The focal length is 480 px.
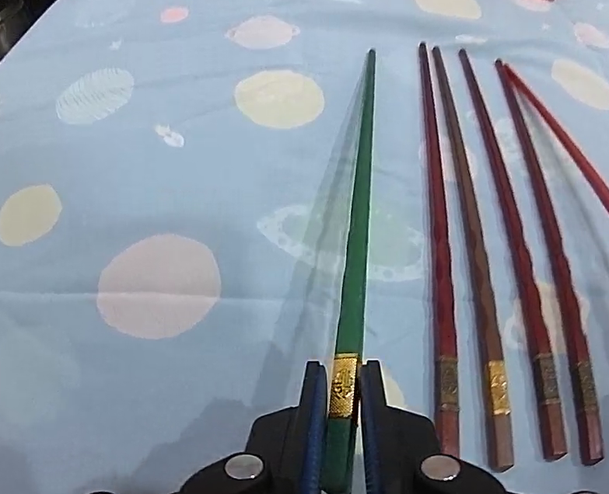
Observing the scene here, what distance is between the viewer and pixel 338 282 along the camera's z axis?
17.9cm

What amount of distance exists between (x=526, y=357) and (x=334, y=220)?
0.308 ft

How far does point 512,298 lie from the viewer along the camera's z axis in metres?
0.177

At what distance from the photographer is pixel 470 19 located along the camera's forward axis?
297 millimetres

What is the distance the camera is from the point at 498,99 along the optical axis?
24.7 cm

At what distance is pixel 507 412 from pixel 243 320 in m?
0.099

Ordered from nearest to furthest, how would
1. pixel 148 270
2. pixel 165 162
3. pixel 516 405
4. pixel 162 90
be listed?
1. pixel 516 405
2. pixel 148 270
3. pixel 165 162
4. pixel 162 90

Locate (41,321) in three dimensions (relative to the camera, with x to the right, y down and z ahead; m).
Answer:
(-0.103, 0.029, 0.165)

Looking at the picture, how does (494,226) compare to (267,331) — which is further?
(494,226)

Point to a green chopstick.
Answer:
(355,228)

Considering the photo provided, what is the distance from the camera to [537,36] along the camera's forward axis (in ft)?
0.963

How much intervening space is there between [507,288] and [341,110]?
0.389 ft

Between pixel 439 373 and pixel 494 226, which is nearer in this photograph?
pixel 439 373

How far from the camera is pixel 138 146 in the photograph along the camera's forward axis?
215 millimetres

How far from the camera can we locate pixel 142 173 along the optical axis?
20.6cm

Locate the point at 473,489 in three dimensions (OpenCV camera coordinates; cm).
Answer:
(2.7, 4.0, 6.8)

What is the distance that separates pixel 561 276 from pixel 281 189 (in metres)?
0.125

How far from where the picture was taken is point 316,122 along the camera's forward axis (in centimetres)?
22.7
